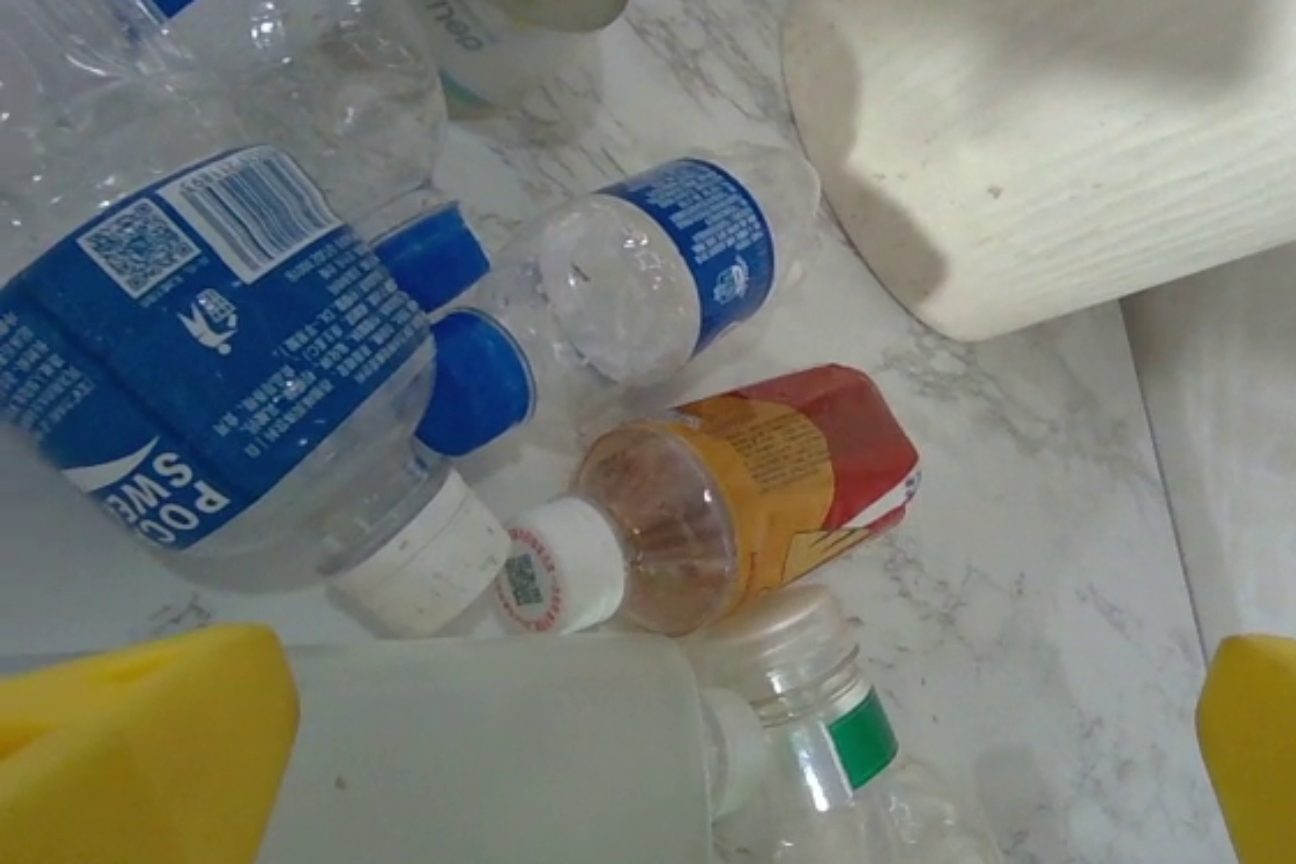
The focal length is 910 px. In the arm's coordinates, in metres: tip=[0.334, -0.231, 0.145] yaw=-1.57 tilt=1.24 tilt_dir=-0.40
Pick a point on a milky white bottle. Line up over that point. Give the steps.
Milky white bottle: at (488, 793)
Going straight down, the gripper lands at: (380, 749)
Error right in the picture ≈ 0.020 m
Error up in the picture ≈ -0.005 m
Picture right, in the arm's axes = (cos(yaw), sin(yaw)) = (cos(-1.57), sin(-1.57)) = (0.001, -1.000)
Picture up, in the arm's axes = (-sin(yaw), cos(yaw)) = (1.000, 0.001)
Move = error right × picture right + error up × picture up = 0.020 × (0.001, -1.000) + (-0.005) × (1.000, 0.001) = (-0.005, -0.020) m
Goal = tip + move = (0.334, -0.231) + (-0.005, -0.020) = (0.329, -0.251) m
Distance to move = √((-0.005)² + (-0.020)²) = 0.021 m
Lined up already (within 0.02 m)? 0.021 ≥ 0.02, so no
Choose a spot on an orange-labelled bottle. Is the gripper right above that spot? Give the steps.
Orange-labelled bottle: at (751, 504)
Going straight down, the gripper lands at: (380, 749)
Error right in the picture ≈ 0.082 m
Error up in the picture ≈ 0.068 m
Picture right, in the arm's axes = (cos(yaw), sin(yaw)) = (cos(-1.57), sin(-1.57)) = (0.001, -1.000)
Picture up, in the arm's axes = (-sin(yaw), cos(yaw)) = (1.000, 0.001)
Move = error right × picture right + error up × picture up = 0.082 × (0.001, -1.000) + 0.068 × (1.000, 0.001) = (0.068, -0.082) m
Goal = tip + move = (0.334, -0.231) + (0.068, -0.082) = (0.402, -0.313) m
Distance to move = √(0.068² + (-0.082)²) = 0.107 m
Lined up (within 0.02 m)? 0.107 ≥ 0.02, so no
